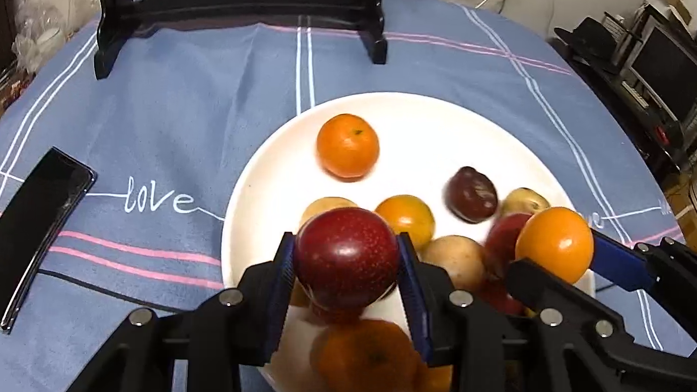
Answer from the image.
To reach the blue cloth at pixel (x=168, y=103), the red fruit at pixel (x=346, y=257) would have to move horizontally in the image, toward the left.
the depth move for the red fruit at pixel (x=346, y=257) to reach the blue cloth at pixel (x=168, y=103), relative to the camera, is farther
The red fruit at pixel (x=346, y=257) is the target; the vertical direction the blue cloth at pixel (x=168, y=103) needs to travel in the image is down.
